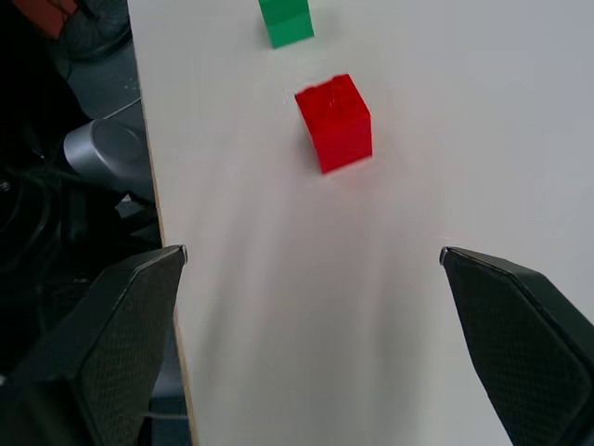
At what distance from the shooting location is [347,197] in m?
0.203

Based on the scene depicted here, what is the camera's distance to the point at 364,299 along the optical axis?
17.8 cm

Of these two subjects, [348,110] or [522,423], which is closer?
[522,423]

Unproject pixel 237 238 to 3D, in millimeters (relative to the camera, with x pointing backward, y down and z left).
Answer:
(-206, 9, 31)

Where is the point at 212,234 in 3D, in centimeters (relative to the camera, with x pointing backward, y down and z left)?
(-21.0, 0.7, 4.6)

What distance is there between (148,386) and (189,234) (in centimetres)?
14.2

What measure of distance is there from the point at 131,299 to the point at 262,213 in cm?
14.4

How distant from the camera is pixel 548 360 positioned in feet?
0.202

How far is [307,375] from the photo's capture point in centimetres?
16.8

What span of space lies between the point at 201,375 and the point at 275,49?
219 mm

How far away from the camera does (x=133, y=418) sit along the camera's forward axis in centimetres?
6.7

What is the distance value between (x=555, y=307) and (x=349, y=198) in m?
0.142

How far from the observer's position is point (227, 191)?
8.67 inches

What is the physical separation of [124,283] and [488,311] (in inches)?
2.98

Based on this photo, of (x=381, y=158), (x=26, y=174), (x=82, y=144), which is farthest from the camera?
(x=82, y=144)

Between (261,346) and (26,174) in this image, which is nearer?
(261,346)

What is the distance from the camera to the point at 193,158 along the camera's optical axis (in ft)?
0.772

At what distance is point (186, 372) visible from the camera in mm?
181

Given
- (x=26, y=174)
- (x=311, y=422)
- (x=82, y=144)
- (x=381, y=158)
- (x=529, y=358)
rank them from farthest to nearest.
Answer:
1. (x=82, y=144)
2. (x=26, y=174)
3. (x=381, y=158)
4. (x=311, y=422)
5. (x=529, y=358)

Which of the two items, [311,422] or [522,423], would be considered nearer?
[522,423]

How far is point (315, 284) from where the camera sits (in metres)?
0.187

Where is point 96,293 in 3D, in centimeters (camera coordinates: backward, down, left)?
(-6.6, 1.3, 3.6)

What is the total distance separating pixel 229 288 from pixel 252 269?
0.051 ft
